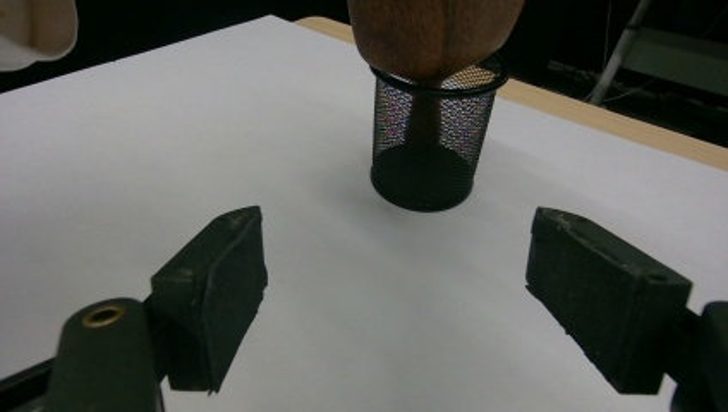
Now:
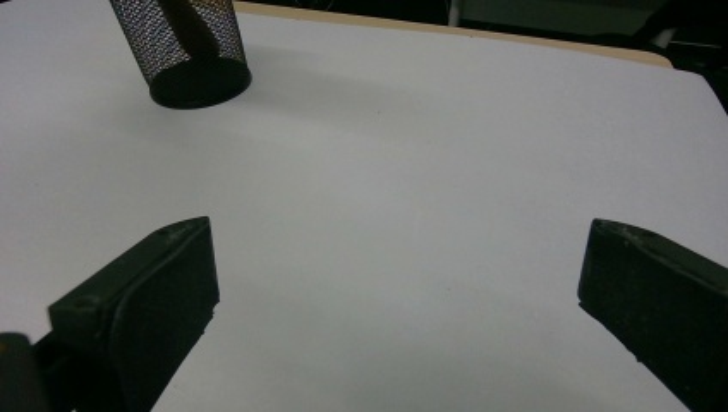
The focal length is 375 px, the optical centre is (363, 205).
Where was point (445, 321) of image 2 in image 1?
out of view
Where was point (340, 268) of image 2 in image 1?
out of view
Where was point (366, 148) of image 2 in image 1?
hidden
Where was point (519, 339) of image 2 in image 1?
out of view
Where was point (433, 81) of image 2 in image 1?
[691, 236]
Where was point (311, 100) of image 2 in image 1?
hidden
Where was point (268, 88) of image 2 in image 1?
[493, 200]
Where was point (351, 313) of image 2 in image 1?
out of view
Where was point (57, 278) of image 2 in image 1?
out of view
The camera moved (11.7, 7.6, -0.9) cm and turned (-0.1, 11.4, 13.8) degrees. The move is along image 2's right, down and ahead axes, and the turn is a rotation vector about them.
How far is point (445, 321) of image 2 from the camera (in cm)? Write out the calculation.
Same point in image 1: out of view, so can't triangulate
Depth by eye: about 15.7 cm
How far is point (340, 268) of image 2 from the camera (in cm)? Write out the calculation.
Same point in image 1: out of view, so can't triangulate
Depth by eye: about 17.8 cm
